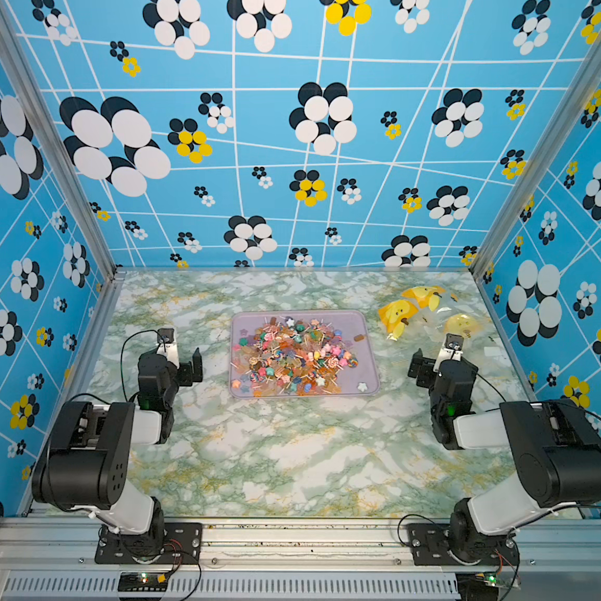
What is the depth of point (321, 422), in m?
0.915
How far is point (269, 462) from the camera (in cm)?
85.7
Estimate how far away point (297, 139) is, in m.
0.945
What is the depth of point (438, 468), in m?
0.847
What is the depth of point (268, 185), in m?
1.048
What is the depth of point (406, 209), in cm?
109.5
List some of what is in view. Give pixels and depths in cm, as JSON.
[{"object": "aluminium front rail", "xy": [238, 561], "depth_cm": 74.1}]
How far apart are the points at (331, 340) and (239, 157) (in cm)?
53.1
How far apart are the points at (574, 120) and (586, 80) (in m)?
0.084
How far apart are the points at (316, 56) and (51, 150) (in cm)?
65.9
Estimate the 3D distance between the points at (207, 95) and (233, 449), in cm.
80.3
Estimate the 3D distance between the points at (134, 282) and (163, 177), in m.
0.352
